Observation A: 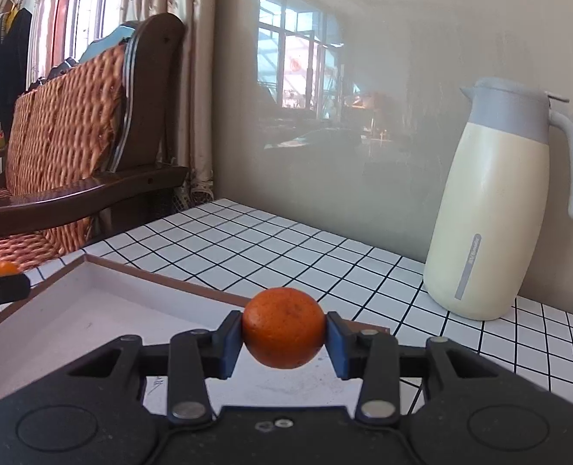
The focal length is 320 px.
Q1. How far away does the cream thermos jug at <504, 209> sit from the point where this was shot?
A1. ~27.5 centimeters.

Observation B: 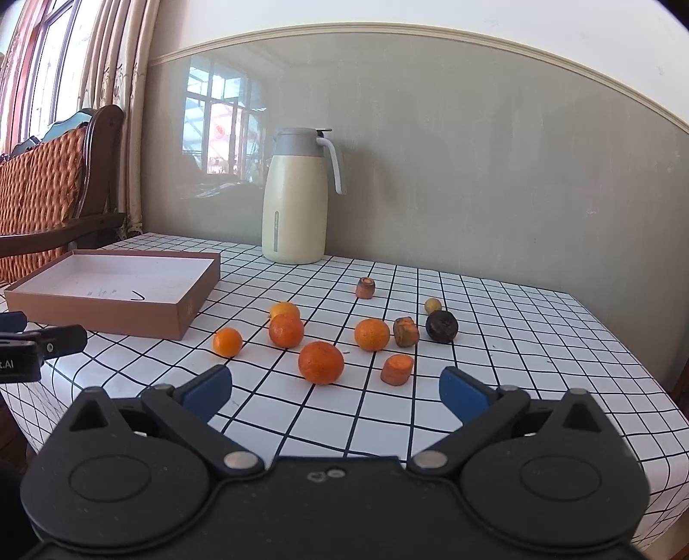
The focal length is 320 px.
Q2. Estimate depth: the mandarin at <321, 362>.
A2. ~28.2 centimeters.

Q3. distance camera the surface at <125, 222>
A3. ~81.4 centimeters.

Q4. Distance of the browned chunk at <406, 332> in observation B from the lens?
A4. ~35.6 centimeters.

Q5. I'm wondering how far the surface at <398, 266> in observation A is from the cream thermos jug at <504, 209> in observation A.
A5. ~19.0 centimeters.

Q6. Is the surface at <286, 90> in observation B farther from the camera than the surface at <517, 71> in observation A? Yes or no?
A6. Yes.

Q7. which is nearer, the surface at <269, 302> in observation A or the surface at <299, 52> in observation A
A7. The surface at <269, 302> in observation A.

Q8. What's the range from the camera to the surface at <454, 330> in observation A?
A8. ~30.7 centimeters.

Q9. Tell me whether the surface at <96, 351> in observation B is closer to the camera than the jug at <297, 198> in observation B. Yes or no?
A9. Yes.

